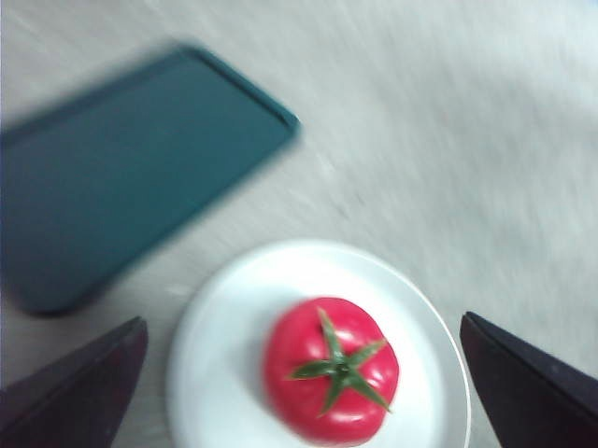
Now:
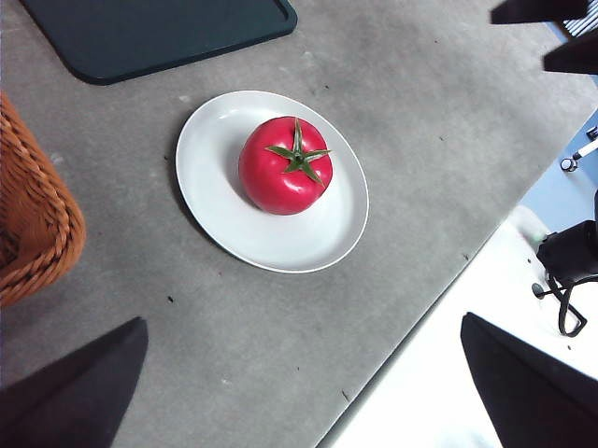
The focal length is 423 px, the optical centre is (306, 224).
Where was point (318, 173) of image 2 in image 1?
[376, 378]
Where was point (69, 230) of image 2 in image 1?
out of view
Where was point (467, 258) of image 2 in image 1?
out of view
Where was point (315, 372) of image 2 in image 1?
out of view
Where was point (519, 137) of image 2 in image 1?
out of view
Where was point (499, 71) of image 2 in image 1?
[569, 92]
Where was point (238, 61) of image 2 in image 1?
[239, 207]
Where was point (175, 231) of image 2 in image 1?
out of view
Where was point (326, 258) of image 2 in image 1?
out of view
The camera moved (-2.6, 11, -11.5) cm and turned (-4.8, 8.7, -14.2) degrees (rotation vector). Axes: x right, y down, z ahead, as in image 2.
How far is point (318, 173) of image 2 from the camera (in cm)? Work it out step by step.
Match in image 1: (376, 378)
Lens distortion: small
Without the rotation = (376, 378) rotated by (4.8, -8.7, 14.2) degrees = (277, 342)
Disparity in y = 342 - 173 = 169 px
Pixels from centre = 342 - 224 = 118 px
Depth = (focal length * move down - pixels from centre * move ahead) / disparity = (423 * 11 - 118 * (-11.5)) / 169 = (4653 - (-1357)) / 169 = 6010 / 169 = 35.6 cm
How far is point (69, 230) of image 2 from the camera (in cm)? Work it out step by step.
Match in image 1: out of view, so can't triangulate
Estimated depth ≈ 24.5 cm
